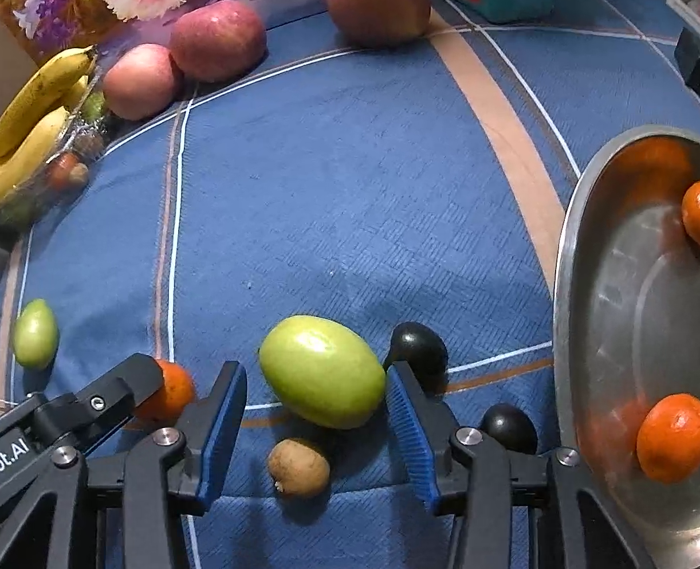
camera range to the round stainless-steel pan at 595,206: 5 inches.
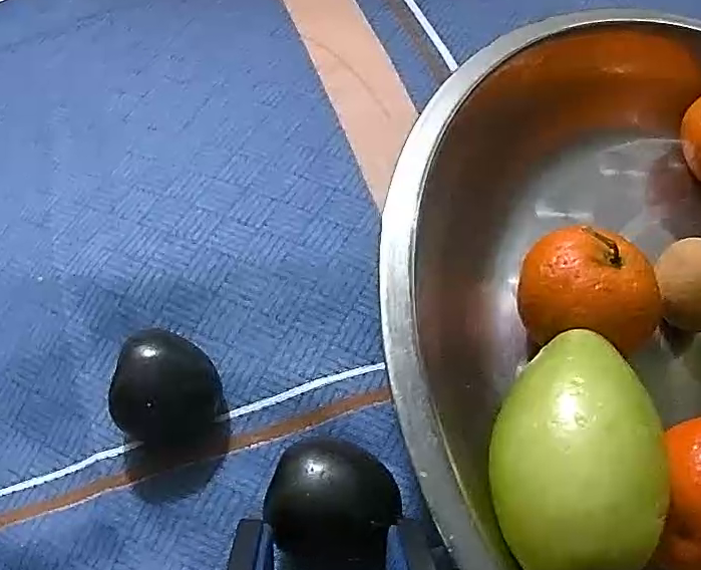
camera range to the table at 24,212: 7 inches.
